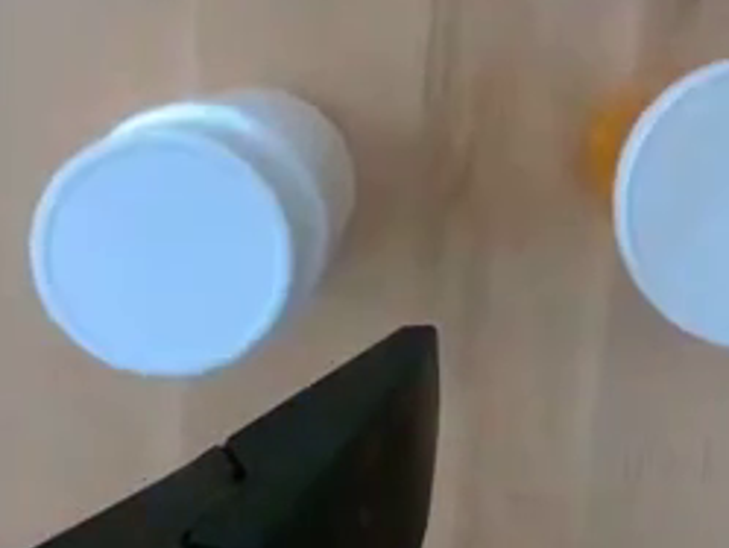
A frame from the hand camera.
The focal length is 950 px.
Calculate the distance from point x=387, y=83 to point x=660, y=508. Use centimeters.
about 11.6 cm
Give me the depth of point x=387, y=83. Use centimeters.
about 20.1 cm
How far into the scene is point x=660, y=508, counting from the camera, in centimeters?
about 21.8 cm
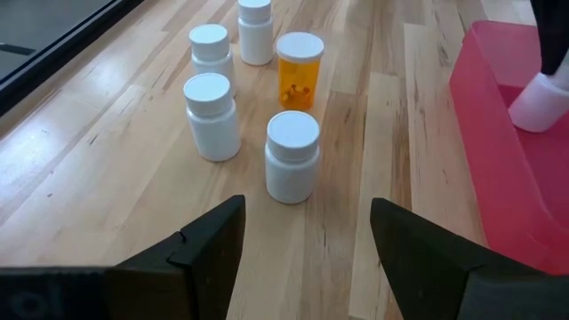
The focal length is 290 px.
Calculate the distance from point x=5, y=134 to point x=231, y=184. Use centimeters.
about 22.8 cm
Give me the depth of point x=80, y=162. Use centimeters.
about 25.8 cm
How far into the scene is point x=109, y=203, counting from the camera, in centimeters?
about 23.3 cm
